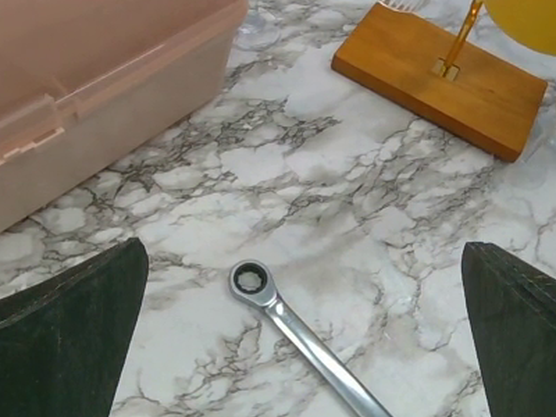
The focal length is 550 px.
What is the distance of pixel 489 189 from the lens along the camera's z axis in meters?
0.514

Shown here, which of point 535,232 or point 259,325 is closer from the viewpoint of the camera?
point 259,325

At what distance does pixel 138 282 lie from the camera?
0.496 ft

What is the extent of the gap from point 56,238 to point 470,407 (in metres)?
0.341

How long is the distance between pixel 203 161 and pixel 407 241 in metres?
0.192

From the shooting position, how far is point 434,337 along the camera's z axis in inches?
17.01

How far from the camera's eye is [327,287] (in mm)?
441

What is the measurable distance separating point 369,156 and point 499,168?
0.138 m

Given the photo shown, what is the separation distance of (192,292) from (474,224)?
26.0 centimetres

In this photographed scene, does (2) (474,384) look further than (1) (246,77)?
No

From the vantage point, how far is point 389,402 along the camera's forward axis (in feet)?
1.319

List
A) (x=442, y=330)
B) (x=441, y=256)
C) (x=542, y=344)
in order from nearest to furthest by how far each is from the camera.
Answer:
(x=542, y=344) < (x=442, y=330) < (x=441, y=256)

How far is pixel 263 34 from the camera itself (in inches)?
22.57

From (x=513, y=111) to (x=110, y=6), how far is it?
400mm

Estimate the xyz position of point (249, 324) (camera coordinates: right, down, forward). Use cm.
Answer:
(-2.1, 8.7, 41.8)

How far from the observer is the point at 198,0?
0.388m

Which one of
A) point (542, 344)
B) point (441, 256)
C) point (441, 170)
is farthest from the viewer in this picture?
point (441, 170)

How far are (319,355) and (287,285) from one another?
6.1cm

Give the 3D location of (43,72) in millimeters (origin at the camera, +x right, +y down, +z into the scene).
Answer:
(-137, -80, 331)

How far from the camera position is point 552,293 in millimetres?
98

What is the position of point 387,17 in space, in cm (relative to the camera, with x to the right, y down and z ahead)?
(12.1, -21.2, 58.7)

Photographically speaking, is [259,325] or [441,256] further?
[441,256]

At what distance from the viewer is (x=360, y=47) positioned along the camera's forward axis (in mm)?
554
